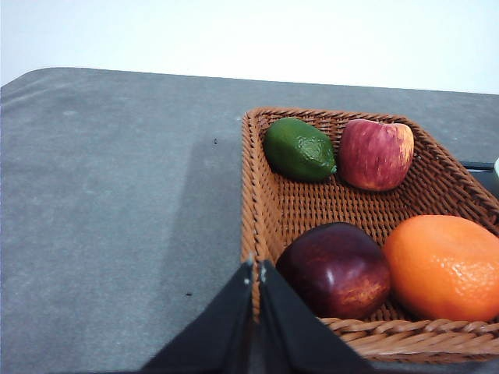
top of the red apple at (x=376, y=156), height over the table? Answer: 0.081 meters
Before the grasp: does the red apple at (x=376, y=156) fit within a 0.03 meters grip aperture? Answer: no
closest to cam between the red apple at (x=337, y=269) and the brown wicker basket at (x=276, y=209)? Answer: the red apple
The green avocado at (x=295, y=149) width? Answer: 0.056 meters
